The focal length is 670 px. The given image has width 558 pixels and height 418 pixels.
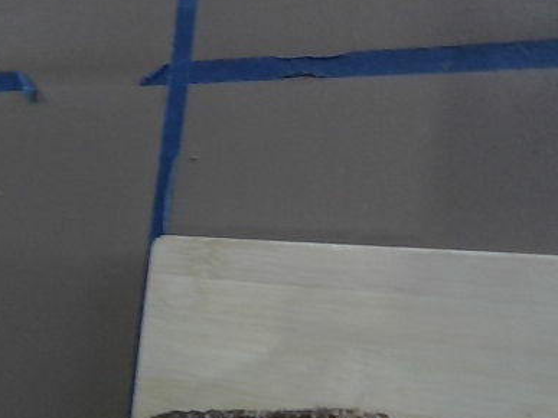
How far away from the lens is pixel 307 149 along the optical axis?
25.5cm

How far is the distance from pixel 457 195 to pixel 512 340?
5.4 cm

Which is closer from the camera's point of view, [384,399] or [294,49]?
[384,399]

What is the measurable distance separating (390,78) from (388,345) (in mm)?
99

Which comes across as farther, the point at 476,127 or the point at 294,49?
the point at 294,49

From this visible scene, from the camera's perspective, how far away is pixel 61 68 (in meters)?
0.31

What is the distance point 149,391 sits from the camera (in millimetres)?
245

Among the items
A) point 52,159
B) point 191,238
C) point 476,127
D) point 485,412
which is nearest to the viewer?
point 485,412

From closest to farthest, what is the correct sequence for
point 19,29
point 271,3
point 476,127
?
point 476,127
point 271,3
point 19,29

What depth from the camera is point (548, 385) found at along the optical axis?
0.637ft

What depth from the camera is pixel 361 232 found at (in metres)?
0.24

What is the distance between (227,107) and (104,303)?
3.77 inches

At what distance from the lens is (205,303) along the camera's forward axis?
24.4 centimetres

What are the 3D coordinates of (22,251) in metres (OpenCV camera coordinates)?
(-0.114, 0.019, 0.301)

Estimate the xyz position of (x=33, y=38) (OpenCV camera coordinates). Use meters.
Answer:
(-0.115, -0.080, 0.322)

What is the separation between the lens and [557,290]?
200 millimetres

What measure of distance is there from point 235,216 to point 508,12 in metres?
0.12

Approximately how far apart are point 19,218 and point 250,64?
0.417 ft

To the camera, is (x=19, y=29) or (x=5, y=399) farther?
(x=19, y=29)

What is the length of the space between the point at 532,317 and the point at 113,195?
6.93 inches

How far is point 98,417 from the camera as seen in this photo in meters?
0.27

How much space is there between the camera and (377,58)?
0.25m

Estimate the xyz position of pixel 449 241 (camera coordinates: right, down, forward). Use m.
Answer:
(0.059, 0.011, 0.227)
